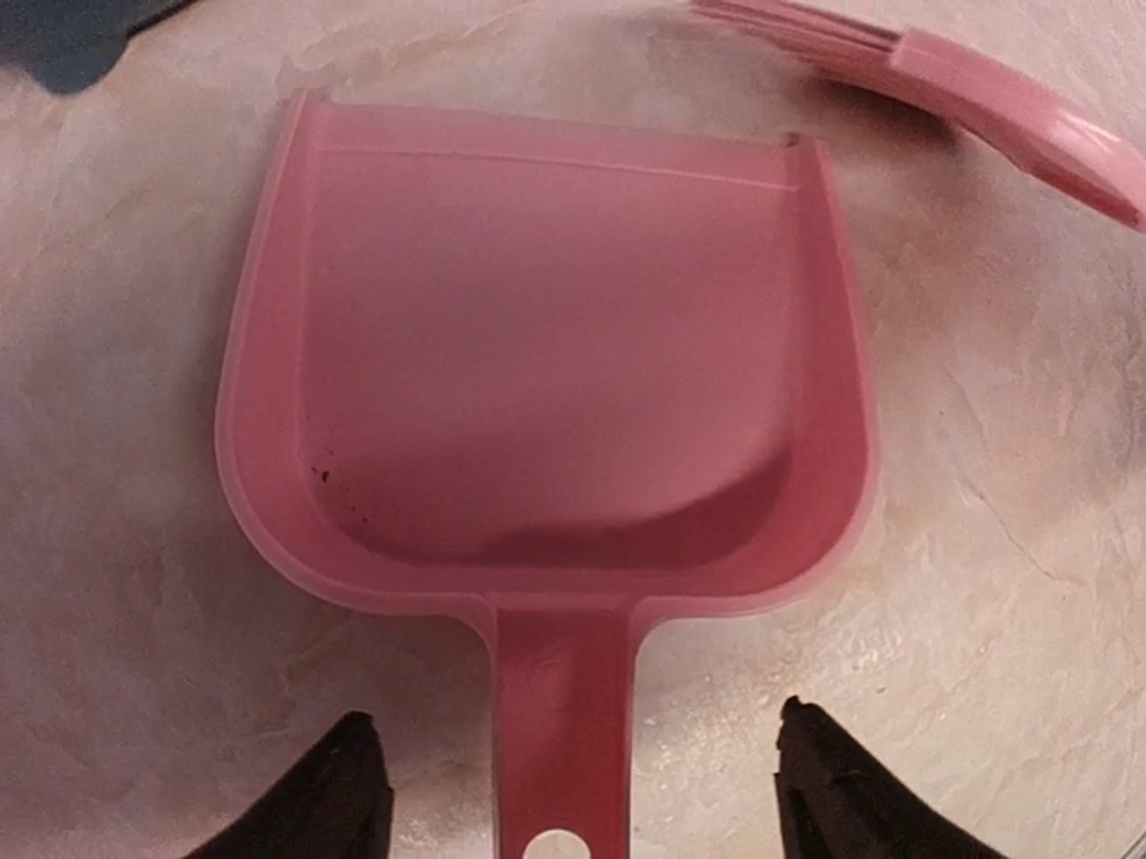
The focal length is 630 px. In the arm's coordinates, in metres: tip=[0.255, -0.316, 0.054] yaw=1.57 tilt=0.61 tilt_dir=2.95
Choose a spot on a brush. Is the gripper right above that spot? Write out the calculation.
Brush: pixel (966, 88)
Spot straight below the gripper: (574, 723)
Error right in the image: about 0.076 m
Error up in the image: about 0.115 m
Image right, in the arm's axes = (cos(yaw), sin(yaw)) = (cos(1.57), sin(1.57)) = (0.001, 1.000)
Image up, in the arm's axes = (-sin(yaw), cos(yaw)) = (-1.000, 0.001)
Move = error right * image right + error up * image up = 0.076 * (0.001, 1.000) + 0.115 * (-1.000, 0.001) = (-0.115, 0.076) m
Goal = tip + move = (0.255, -0.316) + (-0.115, 0.076) = (0.140, -0.240) m
Distance to move = sqrt((-0.115)^2 + 0.076^2) = 0.138 m
Lined up (within 0.02 m)? 0.138 >= 0.02, so no
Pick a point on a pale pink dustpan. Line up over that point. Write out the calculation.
Pale pink dustpan: pixel (555, 376)
Spot straight below the gripper: (574, 723)
Error right in the image: about 0.001 m
Error up in the image: about 0.070 m
Image right, in the arm's axes = (cos(yaw), sin(yaw)) = (cos(1.57), sin(1.57)) = (0.001, 1.000)
Image up, in the arm's axes = (-sin(yaw), cos(yaw)) = (-1.000, 0.001)
Move = error right * image right + error up * image up = 0.001 * (0.001, 1.000) + 0.070 * (-1.000, 0.001) = (-0.070, 0.001) m
Goal = tip + move = (0.255, -0.316) + (-0.070, 0.001) = (0.185, -0.315) m
Distance to move = sqrt((-0.070)^2 + 0.001^2) = 0.070 m
Lined up to begin with (within 0.02 m)? 0.070 >= 0.02, so no
